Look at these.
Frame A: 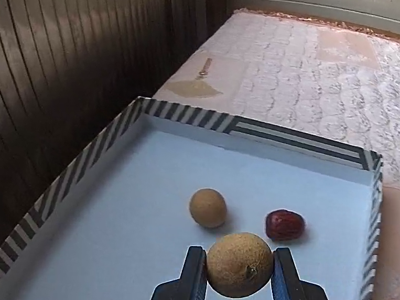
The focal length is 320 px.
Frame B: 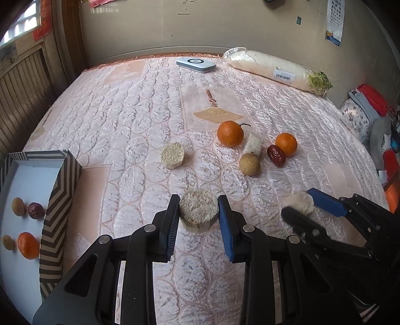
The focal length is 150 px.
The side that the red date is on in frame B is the right.
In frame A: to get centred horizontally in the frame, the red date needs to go left.
